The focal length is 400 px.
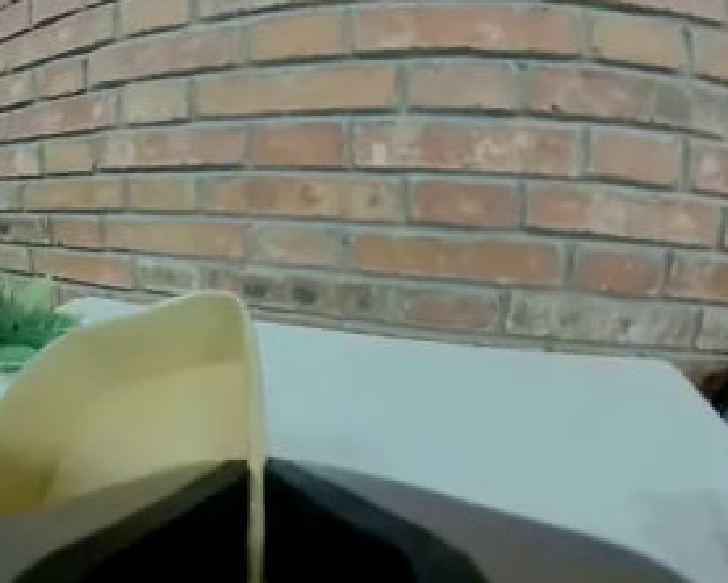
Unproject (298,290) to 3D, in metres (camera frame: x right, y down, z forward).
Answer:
(-0.077, -0.001, 0.467)

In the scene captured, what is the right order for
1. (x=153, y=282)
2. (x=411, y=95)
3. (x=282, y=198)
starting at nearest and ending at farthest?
(x=411, y=95), (x=282, y=198), (x=153, y=282)

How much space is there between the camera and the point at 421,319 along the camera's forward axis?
1.509 ft

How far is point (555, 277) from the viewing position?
0.42 m

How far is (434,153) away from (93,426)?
0.38 metres

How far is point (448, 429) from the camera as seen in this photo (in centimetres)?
32.3

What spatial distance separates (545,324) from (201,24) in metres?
0.51

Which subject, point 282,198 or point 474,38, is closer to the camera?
point 474,38

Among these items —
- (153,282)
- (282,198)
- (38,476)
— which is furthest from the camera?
(153,282)

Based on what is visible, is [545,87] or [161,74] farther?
[161,74]

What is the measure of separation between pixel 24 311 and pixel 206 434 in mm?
308

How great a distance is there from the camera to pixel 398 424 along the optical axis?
1.068 ft

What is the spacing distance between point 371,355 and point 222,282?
8.22 inches

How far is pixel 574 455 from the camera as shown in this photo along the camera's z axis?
0.30 m

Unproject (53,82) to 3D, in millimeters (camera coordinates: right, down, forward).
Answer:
(-425, -302, 405)

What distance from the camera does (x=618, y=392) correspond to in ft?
1.24

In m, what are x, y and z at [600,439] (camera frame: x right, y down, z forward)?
(0.198, 0.121, 0.314)

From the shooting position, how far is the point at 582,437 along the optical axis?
0.32m

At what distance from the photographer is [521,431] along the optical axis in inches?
12.76

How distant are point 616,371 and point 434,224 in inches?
9.88

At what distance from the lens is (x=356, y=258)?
0.45 metres

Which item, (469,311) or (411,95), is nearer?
(411,95)

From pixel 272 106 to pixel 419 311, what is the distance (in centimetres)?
28.0
